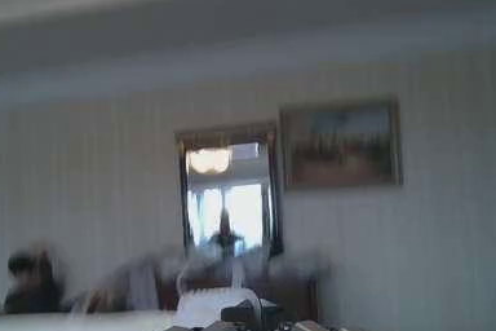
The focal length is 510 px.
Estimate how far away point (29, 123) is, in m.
4.060
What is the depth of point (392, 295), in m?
3.378
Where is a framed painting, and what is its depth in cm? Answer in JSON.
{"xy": [340, 145], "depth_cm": 350.6}
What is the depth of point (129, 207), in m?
3.826
